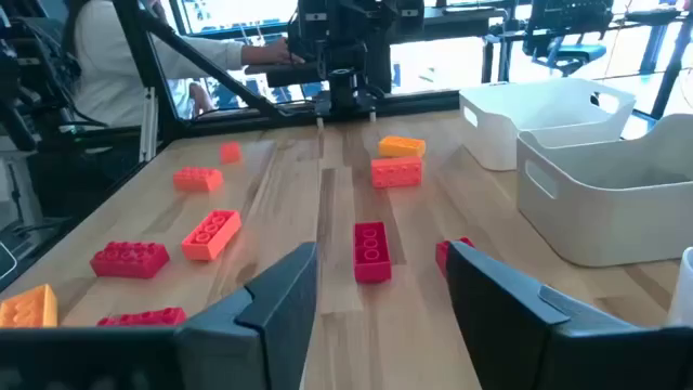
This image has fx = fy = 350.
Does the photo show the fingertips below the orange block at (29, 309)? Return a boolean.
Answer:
False.
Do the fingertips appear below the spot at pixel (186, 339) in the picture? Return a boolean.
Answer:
False.
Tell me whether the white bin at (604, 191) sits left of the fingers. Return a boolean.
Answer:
False
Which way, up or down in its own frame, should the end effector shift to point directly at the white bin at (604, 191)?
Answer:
Down.
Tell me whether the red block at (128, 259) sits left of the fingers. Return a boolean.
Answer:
True
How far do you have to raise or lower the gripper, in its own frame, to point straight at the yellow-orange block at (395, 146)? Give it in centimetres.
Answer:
Down: 5.5 centimetres.
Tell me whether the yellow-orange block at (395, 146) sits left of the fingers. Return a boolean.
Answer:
False
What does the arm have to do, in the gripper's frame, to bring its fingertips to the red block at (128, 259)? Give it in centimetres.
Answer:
Left: 23.2 centimetres, down: 12.3 centimetres, forward: 20.2 centimetres.
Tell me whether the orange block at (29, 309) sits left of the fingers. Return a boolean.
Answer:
True
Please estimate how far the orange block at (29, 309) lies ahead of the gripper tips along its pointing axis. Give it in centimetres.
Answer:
13.9 centimetres.
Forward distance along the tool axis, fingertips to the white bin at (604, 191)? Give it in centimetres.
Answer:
14.6 centimetres.
